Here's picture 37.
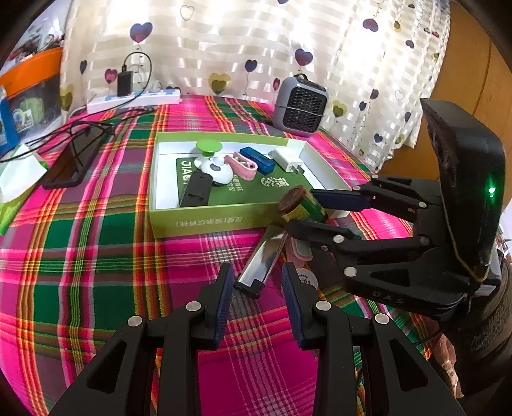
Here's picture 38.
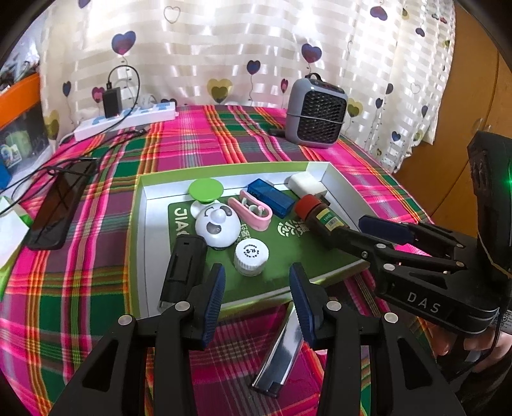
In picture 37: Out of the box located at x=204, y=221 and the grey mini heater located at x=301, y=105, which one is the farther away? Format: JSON {"result": "grey mini heater"}
